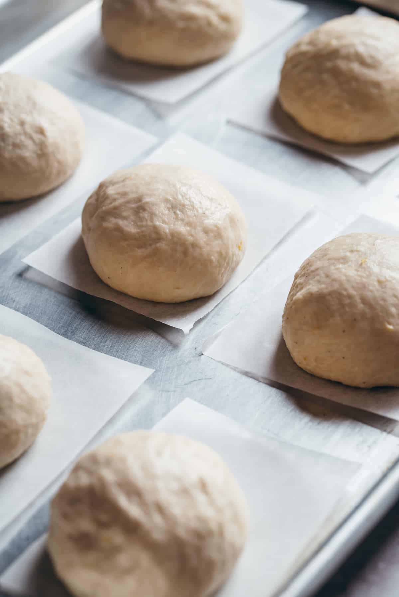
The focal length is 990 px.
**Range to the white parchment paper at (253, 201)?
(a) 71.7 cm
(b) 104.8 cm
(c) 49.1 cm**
c

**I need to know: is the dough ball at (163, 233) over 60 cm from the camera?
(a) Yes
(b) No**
b

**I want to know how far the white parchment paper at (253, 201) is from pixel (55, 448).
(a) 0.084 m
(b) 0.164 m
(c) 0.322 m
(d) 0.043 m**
b

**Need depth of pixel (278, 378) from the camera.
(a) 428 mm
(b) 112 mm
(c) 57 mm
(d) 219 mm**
a

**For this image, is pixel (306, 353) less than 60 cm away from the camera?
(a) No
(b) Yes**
b

